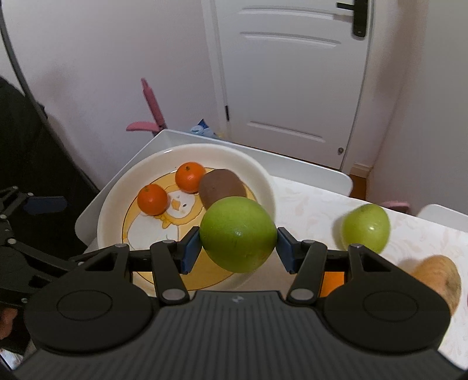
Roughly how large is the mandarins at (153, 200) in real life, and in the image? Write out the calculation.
Real size ≈ 3.6 cm
Edges: (141, 188), (164, 212)
Size in the image = sqrt((164 - 141)^2 + (212 - 188)^2) = 33 px
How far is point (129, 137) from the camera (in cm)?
73.0
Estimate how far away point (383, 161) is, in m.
0.852
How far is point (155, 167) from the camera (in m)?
0.253
